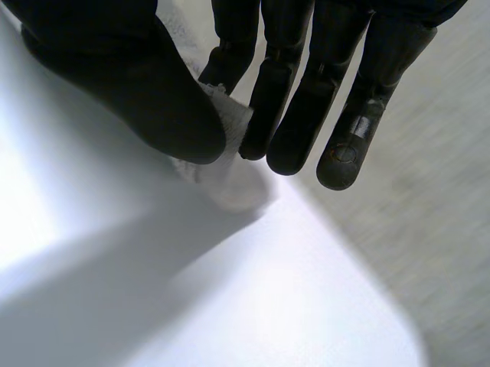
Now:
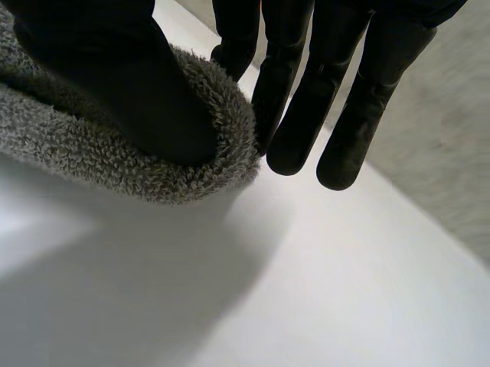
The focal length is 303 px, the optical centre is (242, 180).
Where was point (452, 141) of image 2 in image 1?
[398, 204]
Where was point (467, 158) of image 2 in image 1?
[410, 223]
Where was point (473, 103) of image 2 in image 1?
[422, 172]
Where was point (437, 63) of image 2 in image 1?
[395, 127]
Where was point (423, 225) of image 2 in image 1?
[356, 283]
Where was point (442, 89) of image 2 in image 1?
[396, 153]
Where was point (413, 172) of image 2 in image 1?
[359, 226]
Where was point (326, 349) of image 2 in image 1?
out of view
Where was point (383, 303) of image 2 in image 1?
out of view
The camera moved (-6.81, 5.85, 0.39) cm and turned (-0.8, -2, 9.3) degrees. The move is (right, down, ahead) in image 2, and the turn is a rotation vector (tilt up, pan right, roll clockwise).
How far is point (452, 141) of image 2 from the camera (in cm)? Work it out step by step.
Match in image 1: (398, 204)
Lens distortion: small
Without the rotation = (398, 204) rotated by (0.8, 2, -9.3) degrees = (413, 173)
Parallax in x = 413 - 452 = -39 px
Pixels from centre = 413 - 242 = 171 px
Depth = (focal length * move right - pixels from centre * move ahead) / parallax = (303 * (-6.81) - 171 * 0.39) / (-39) = (-2063.43 - 66.69) / (-39) = -2130.12 / (-39) = 54.6 cm
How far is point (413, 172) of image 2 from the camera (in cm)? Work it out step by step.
Match in image 1: (359, 226)
Lens distortion: small
Without the rotation = (359, 226) rotated by (0.8, 2, -9.3) degrees = (377, 202)
Parallax in x = 377 - 413 = -36 px
Pixels from centre = 377 - 242 = 135 px
Depth = (focal length * move right - pixels from centre * move ahead) / parallax = (303 * (-6.81) - 135 * 0.39) / (-36) = (-2063.43 - 52.65) / (-36) = -2116.08 / (-36) = 58.8 cm
